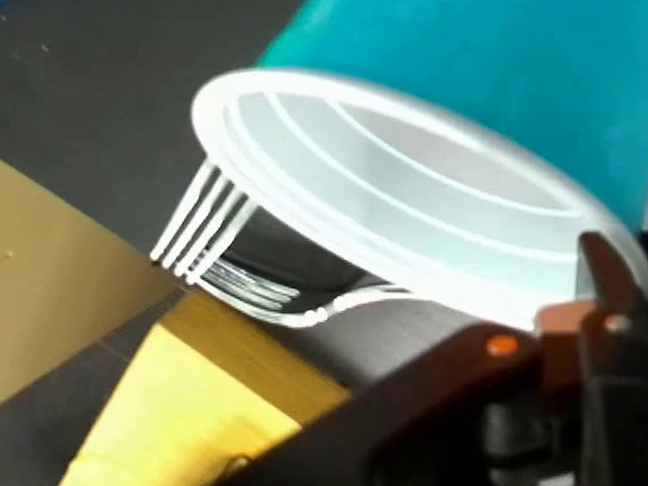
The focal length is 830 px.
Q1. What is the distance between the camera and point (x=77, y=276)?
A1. approx. 31.3 in

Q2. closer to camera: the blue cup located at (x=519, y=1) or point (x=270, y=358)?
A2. the blue cup located at (x=519, y=1)

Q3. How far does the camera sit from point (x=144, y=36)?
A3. approx. 12.4 in

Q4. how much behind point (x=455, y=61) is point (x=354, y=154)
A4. approx. 2.6 in

